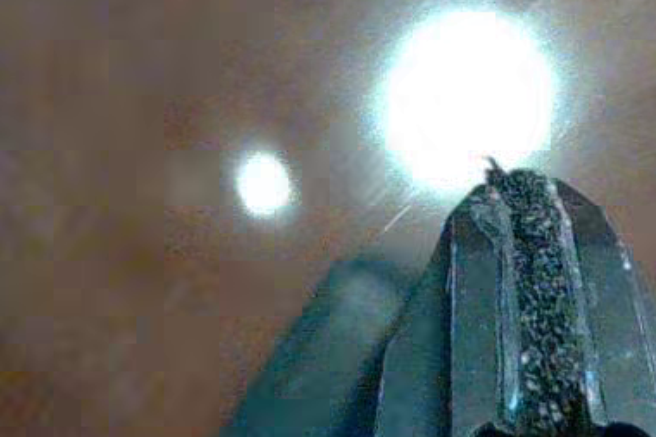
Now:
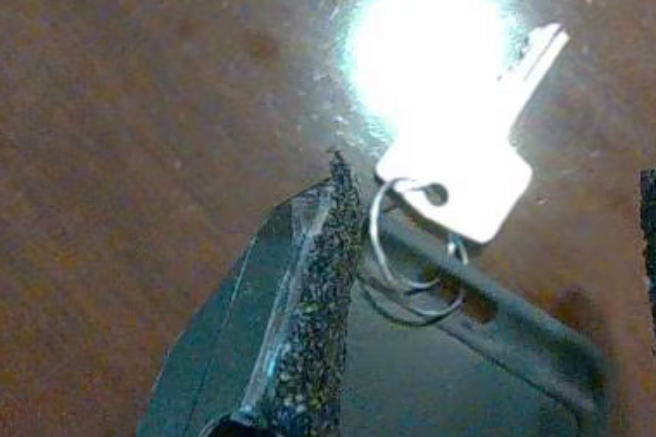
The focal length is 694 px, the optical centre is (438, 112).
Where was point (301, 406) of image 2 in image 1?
on the gripper
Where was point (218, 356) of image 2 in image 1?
on the gripper
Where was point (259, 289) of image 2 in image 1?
on the gripper
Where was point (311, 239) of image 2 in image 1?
on the gripper
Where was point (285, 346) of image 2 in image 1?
on the gripper
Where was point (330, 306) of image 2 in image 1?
on the gripper
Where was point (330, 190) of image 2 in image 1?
on the gripper
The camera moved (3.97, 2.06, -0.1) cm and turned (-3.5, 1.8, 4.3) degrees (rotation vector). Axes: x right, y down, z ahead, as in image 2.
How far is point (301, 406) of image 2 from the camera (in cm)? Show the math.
Match in image 1: it moves with the camera, so can't triangulate
Depth by eye ≈ 7.1 cm
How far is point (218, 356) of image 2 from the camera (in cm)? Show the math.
Match in image 1: it moves with the camera, so can't triangulate
Depth by eye ≈ 6.9 cm
